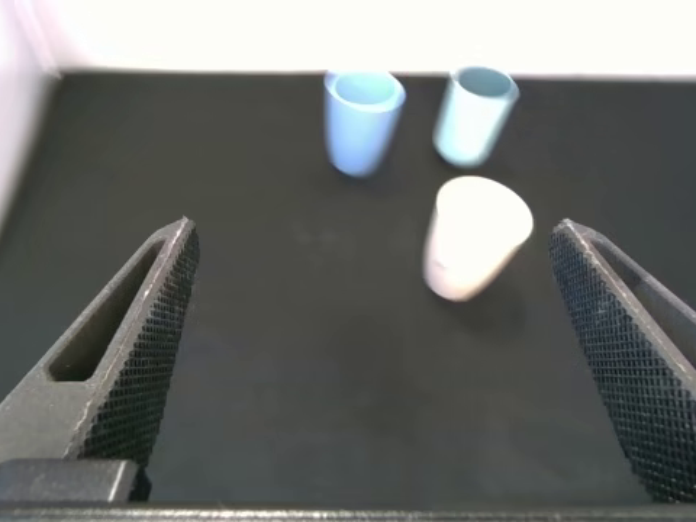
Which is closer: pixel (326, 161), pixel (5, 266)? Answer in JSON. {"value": "pixel (5, 266)"}
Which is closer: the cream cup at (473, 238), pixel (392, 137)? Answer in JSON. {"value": "cream cup at (473, 238)"}
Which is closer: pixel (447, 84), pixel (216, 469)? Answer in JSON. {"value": "pixel (216, 469)"}
